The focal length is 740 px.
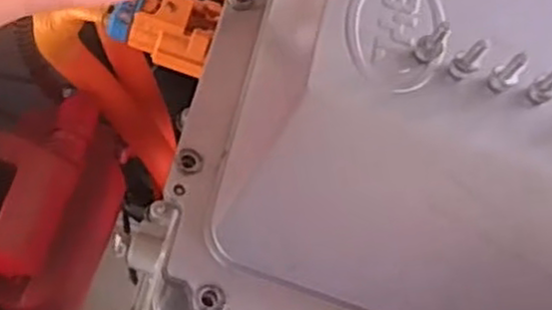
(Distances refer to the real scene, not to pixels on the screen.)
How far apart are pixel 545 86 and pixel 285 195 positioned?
0.352 ft

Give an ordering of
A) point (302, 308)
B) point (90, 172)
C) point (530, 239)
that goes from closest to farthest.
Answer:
point (302, 308)
point (530, 239)
point (90, 172)

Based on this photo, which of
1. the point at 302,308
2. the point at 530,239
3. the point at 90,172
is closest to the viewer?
the point at 302,308

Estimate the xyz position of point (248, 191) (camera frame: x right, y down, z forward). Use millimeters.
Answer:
(-10, 13, 263)

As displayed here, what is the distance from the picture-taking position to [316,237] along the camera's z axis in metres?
0.266

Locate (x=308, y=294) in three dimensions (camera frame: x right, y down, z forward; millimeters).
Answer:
(10, 47, 259)

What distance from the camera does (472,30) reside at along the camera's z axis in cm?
31.6

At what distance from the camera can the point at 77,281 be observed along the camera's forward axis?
42.3 centimetres

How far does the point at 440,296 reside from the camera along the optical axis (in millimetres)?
268

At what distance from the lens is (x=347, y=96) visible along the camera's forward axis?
0.281 meters

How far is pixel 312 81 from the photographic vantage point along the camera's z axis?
0.915ft

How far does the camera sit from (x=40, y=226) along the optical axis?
1.266ft

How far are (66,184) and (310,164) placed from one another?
18.4cm

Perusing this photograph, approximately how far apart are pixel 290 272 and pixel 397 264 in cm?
3.7

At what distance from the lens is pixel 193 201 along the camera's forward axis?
0.263m

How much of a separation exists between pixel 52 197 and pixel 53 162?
0.020 meters

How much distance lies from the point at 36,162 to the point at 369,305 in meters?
0.214

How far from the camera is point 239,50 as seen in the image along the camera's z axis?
299 mm

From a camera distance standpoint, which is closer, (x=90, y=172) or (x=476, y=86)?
(x=476, y=86)

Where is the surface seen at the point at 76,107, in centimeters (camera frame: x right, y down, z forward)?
(-11.8, -2.8, 42.8)

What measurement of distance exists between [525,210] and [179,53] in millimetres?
151

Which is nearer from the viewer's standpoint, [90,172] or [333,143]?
[333,143]

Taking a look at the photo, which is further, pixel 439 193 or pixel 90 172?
pixel 90 172
